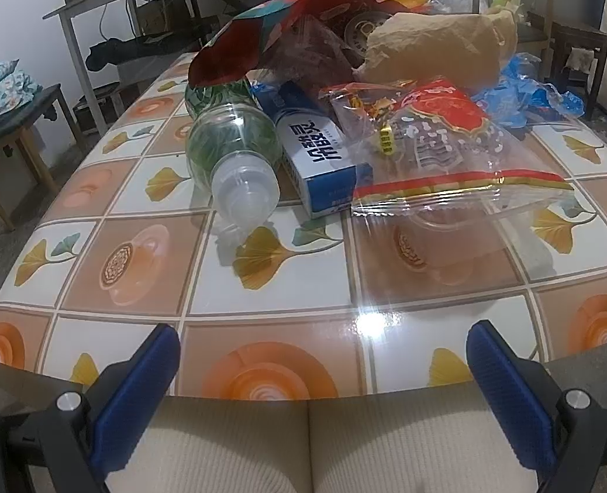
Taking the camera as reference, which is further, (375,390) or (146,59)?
(146,59)

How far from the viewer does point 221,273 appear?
0.219 metres

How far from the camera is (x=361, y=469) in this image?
173 millimetres

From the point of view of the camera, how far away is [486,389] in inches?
3.51

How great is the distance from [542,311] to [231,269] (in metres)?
0.187

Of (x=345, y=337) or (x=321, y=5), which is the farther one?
(x=321, y=5)

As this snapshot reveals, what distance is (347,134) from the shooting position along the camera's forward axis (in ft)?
0.710

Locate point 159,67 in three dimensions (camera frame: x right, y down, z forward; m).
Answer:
(-0.569, -0.680, 1.190)

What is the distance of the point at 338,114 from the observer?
0.732ft

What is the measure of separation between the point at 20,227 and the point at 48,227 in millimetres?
1363

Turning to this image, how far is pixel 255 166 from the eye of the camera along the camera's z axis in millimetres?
209

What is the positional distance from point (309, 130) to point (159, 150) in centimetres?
17.2

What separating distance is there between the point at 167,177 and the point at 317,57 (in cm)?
17.1

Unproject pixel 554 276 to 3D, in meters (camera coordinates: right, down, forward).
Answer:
(0.153, 0.021, 0.182)

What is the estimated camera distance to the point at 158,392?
92 mm

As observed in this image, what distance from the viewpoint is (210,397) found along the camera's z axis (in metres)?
0.165

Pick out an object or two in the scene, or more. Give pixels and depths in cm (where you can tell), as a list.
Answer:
- blue-and-white carton (320, 152): 24.5 cm
- empty plastic bottle (235, 147): 21.9 cm
- clear snack wrapper (441, 147)
- patterned table (265, 311): 19.6 cm
- brown paper bag (441, 41): 22.2 cm
- red bag (265, 30): 21.9 cm

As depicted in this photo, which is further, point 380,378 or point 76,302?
point 76,302
